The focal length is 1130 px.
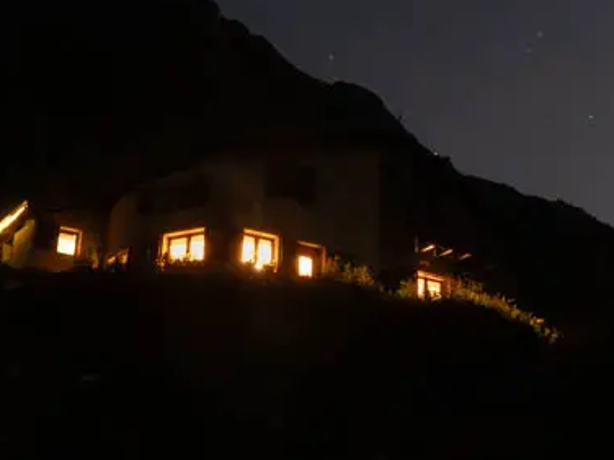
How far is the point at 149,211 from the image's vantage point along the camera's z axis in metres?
37.7

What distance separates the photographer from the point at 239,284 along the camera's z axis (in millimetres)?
28079

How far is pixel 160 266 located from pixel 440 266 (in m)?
12.6

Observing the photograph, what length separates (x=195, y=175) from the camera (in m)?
37.3

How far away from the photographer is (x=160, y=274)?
28.4 meters

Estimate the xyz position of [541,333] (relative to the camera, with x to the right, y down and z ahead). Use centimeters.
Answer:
(670, 299, 3206)

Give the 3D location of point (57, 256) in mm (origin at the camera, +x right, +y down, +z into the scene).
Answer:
(-8310, 864, 39195)

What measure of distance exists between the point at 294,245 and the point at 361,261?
7.36 ft

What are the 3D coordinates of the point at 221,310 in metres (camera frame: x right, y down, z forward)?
(-2.01, 1.90, 27.37)

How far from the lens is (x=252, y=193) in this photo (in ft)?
121

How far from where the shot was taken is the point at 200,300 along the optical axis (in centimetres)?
2751

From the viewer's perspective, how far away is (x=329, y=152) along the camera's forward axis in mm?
37845

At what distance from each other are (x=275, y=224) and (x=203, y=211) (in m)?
2.32

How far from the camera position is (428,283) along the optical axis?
38.9 m

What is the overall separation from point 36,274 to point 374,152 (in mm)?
13383

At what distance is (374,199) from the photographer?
37473 mm

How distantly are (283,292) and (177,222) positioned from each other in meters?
9.89
